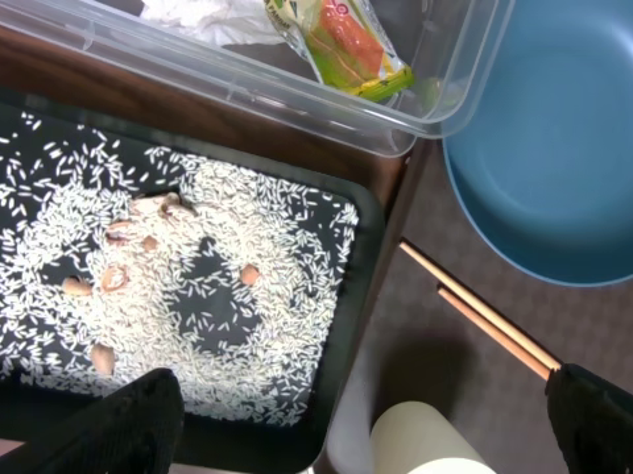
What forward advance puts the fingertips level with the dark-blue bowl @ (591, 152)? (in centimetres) approx. 23.7 centimetres
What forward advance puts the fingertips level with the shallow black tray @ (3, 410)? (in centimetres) approx. 11.2 centimetres
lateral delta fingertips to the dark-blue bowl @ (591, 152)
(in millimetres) 168 millimetres right
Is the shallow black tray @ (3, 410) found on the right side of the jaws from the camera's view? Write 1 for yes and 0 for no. 0
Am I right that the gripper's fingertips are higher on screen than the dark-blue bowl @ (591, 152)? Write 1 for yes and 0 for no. 0
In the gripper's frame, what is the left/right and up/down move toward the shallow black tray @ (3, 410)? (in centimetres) 21.5 centimetres left, then 13.4 centimetres down
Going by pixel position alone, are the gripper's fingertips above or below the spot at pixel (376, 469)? above
